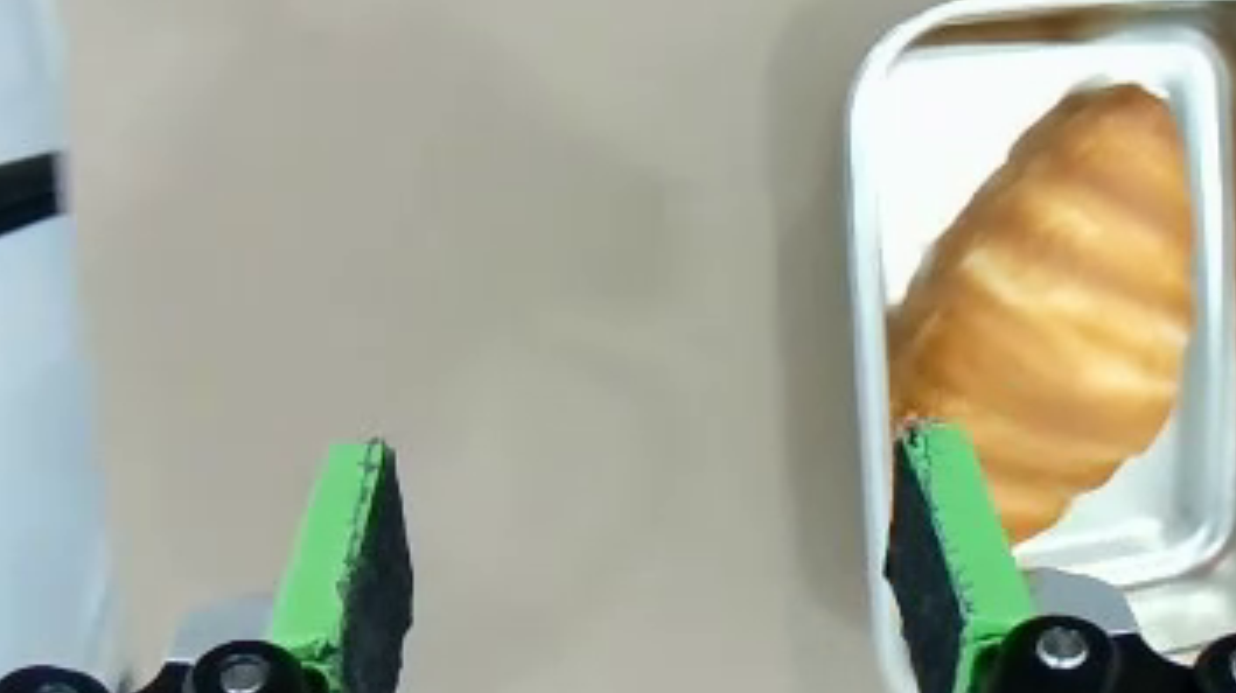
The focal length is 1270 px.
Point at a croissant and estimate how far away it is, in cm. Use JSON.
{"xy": [1045, 320], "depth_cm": 29.9}
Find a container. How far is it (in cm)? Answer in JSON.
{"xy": [1216, 530], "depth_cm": 34.5}
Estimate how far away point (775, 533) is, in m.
0.349
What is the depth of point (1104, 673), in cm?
10.0
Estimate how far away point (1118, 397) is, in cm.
29.8
